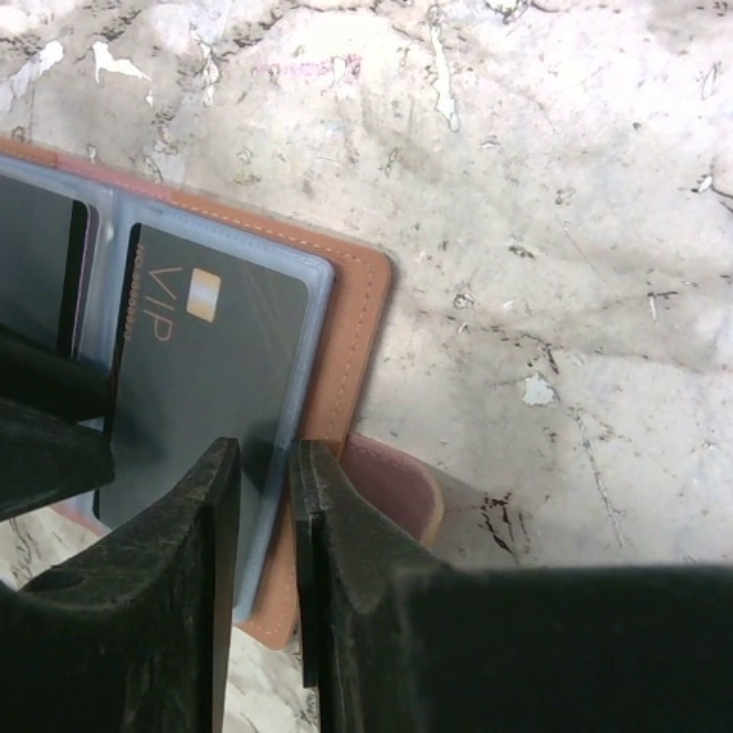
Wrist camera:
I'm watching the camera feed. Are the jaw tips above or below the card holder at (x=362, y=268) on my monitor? below
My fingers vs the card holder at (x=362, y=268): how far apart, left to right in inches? 0.8 to the right
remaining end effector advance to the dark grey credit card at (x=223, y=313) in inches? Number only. 1.1
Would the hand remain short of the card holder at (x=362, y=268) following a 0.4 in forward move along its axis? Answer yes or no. yes
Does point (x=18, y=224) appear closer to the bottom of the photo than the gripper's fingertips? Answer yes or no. no
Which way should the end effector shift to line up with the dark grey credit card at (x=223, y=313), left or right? left
